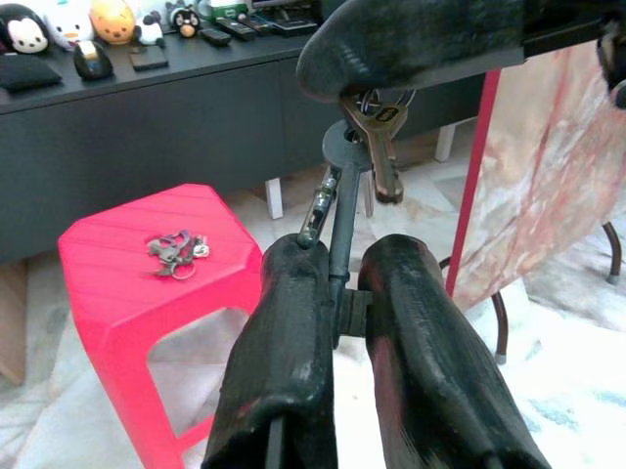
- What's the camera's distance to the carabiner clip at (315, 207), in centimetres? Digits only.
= 10.6
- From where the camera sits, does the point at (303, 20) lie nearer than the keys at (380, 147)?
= no
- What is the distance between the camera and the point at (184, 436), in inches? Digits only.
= 27.8
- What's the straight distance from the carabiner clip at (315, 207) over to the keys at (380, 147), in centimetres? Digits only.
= 2.3
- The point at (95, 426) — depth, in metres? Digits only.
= 0.851
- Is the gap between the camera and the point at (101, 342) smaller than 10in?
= no
